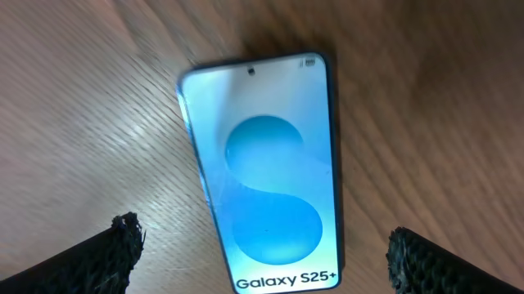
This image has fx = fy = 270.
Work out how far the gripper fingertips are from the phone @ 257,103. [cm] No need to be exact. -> about 7 centimetres
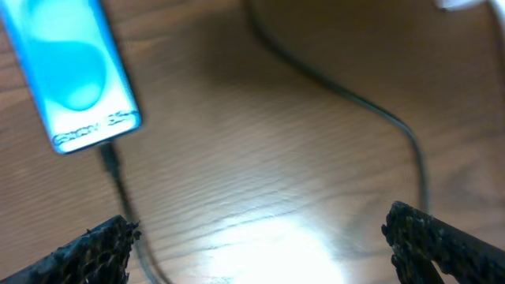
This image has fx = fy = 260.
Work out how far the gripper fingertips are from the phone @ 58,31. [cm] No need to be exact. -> about 21 centimetres
